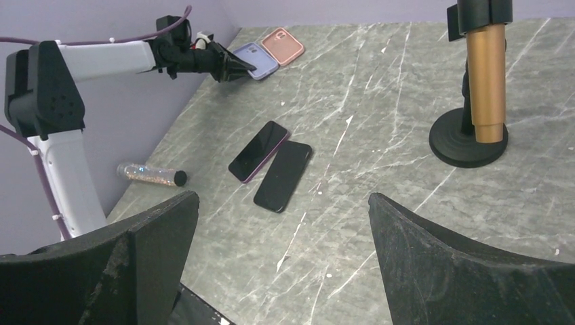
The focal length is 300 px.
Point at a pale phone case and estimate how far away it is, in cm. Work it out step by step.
Pixel: (280, 43)
Edges: (272, 55), (293, 36)
Size in the image = sqrt((293 - 272)^2 + (55 - 36)^2) = 28 px
Actual size: about 7.9 cm
Depth = focal length * actual size / size in the image = 300 * 7.9 / 28 = 84.6 cm
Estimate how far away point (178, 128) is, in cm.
80.4
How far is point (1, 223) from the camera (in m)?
0.611
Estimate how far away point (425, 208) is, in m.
0.444
